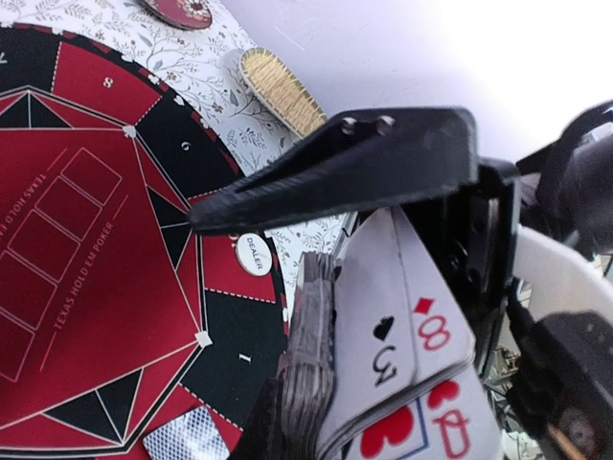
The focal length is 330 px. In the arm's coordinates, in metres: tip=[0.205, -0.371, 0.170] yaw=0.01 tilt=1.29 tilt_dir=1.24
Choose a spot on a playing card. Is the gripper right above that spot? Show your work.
Playing card: pixel (375, 368)
Where the gripper would land: (125, 403)
Error right in the image ≈ -0.012 m (measured in the arm's xy plane; from this camera angle, the point appears right of the landing spot)
Error up in the image ≈ 0.000 m
Image right, in the arm's axes = (cos(yaw), sin(yaw)) = (cos(0.01), sin(0.01)) = (1.000, 0.010)
Image up, in the arm's axes = (-sin(yaw), cos(yaw)) = (-0.010, 1.000)
Move = error right · image right + error up · image up = -0.012 · (1.000, 0.010) + 0.000 · (-0.010, 1.000) = (-0.012, 0.000) m
Target = tip + move = (0.205, -0.371) + (-0.012, 0.000) = (0.193, -0.371) m
Distance to move = √((-0.012)² + 0.000²) = 0.012 m
Lined up (within 0.02 m)? 0.012 < 0.02, so yes
